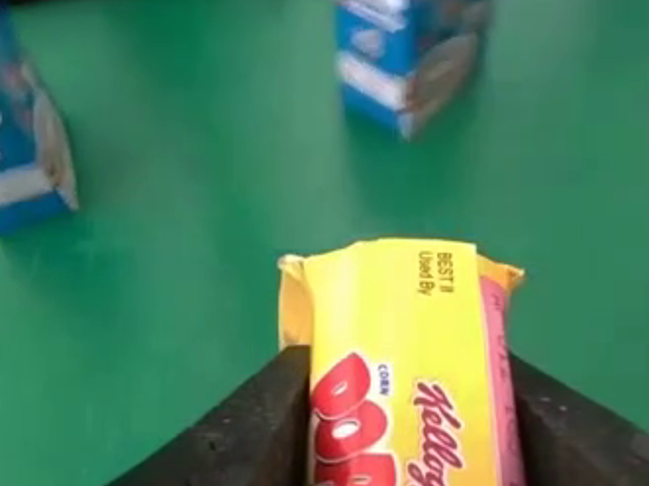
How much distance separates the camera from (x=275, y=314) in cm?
27.1

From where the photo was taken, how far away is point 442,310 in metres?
0.088

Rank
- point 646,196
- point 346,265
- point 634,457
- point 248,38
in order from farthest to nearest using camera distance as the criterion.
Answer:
point 248,38 > point 646,196 > point 346,265 > point 634,457

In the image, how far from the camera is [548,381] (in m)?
0.089

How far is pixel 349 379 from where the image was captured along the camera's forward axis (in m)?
0.085

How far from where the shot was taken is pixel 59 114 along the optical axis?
1.141 feet

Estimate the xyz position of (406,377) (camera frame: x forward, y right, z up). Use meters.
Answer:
(0.082, 0.011, -0.018)

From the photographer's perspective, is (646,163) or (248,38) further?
(248,38)

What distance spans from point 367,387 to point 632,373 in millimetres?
201

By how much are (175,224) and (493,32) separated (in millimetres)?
208

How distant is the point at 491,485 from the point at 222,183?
254 mm

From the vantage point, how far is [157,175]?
1.047ft

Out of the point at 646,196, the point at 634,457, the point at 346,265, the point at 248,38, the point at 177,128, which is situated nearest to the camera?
the point at 634,457

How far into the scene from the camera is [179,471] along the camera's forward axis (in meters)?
0.064

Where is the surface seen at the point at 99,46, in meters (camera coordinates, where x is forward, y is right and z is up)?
(0.378, -0.132, 0.115)

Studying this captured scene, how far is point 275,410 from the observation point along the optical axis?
0.260 feet

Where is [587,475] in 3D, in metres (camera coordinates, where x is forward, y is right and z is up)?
(0.066, 0.028, -0.025)

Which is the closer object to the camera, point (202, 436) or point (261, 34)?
point (202, 436)

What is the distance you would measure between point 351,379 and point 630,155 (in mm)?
271

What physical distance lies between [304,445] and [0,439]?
0.686ft

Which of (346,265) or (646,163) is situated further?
(646,163)

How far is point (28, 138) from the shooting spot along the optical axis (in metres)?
0.268

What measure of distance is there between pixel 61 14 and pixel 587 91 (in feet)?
1.025
